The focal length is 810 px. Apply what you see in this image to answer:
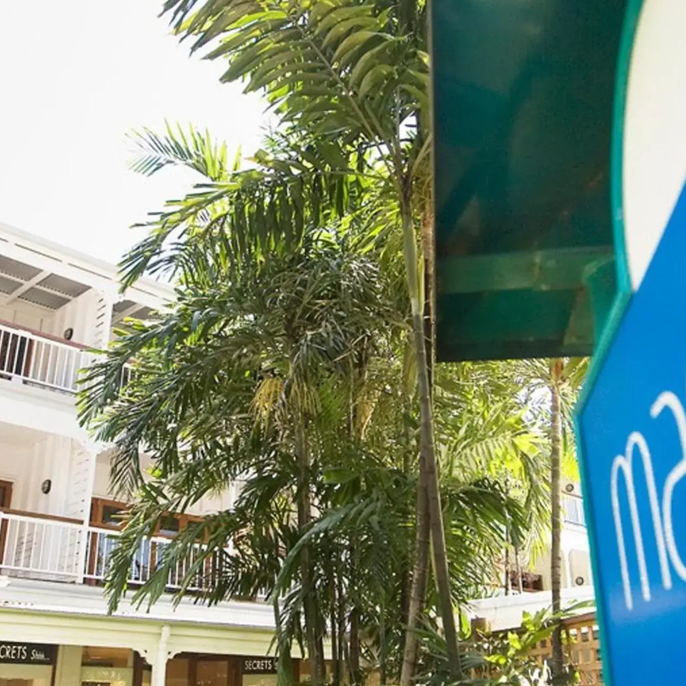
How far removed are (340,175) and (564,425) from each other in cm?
233

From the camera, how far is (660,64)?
81 cm

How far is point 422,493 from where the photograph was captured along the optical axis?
3.81m

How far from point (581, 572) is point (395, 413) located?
1538 centimetres

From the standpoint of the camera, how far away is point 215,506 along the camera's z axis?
48.3ft

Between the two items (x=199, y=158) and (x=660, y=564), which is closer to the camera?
(x=660, y=564)

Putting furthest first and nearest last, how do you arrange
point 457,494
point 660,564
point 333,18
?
point 457,494 → point 333,18 → point 660,564

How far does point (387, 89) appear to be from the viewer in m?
3.56

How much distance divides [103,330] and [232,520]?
8005 mm

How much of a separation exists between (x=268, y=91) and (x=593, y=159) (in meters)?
2.61

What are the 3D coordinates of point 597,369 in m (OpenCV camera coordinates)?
(0.28, 0.03, 0.87)

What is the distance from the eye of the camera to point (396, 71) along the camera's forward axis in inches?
137

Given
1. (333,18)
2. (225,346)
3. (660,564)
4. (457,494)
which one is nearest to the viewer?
(660,564)

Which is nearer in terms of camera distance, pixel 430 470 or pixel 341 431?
pixel 430 470

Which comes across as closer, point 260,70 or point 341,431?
point 260,70

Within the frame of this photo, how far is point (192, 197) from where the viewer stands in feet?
16.8

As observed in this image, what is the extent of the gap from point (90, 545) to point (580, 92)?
12.1 meters

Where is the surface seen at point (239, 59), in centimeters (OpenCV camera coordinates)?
(-41, -114, 328)

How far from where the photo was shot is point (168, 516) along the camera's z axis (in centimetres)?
687

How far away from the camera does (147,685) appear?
43.1ft

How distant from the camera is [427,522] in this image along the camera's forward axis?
152 inches

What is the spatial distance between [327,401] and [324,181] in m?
1.80

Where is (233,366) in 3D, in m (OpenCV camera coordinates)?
(-0.83, 0.18, 6.16)
